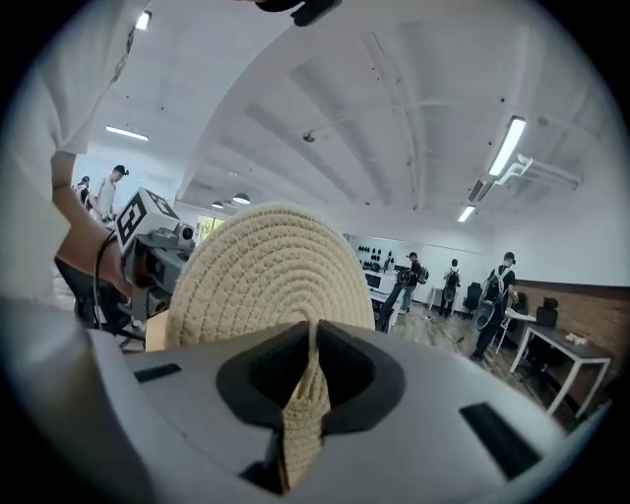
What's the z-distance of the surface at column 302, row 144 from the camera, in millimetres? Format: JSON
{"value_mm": 3166}
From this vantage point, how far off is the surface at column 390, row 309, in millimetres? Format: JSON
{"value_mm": 1298}
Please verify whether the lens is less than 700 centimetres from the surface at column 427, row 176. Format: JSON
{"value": true}
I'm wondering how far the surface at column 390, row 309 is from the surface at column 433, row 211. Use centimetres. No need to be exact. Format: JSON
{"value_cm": 513}
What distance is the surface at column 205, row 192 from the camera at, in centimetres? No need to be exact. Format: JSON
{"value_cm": 566}
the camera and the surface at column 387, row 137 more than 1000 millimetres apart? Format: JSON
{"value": true}
